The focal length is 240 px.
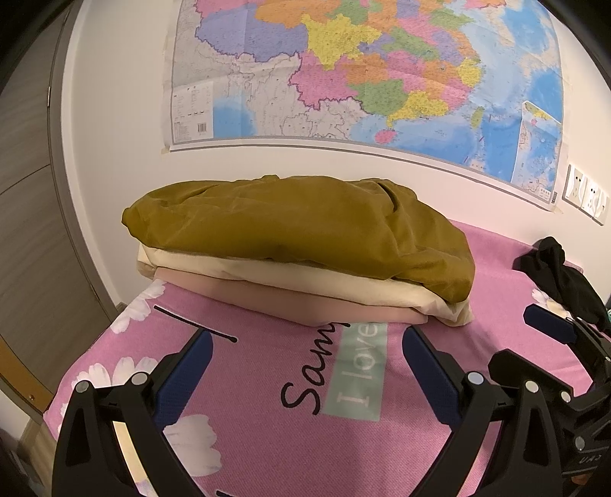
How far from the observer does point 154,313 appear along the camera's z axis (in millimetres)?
235

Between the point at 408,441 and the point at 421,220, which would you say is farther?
the point at 421,220

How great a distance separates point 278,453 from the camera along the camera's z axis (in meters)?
0.131

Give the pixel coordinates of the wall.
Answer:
(114, 153)

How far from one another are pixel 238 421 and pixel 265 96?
50.9 cm

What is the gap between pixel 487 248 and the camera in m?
0.389

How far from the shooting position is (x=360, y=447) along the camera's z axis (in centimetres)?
13.5

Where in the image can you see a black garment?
(557, 272)

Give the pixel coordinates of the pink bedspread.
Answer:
(267, 382)

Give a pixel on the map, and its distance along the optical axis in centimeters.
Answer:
[362,77], 31.5 centimeters

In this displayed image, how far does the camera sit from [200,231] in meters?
0.243

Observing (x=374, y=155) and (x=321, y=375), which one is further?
(x=374, y=155)

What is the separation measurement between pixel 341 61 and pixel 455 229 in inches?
13.82

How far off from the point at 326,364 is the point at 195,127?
21.72 inches

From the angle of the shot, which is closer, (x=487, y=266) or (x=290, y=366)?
(x=290, y=366)

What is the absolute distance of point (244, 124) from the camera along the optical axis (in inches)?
16.57

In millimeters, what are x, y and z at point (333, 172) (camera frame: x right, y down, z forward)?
(53, -173, 435)

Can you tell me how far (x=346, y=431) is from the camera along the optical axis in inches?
5.85

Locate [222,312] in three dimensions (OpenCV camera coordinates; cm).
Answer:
(-9.5, 5.8, 25.0)

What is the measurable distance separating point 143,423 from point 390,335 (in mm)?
238

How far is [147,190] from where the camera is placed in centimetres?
58.0
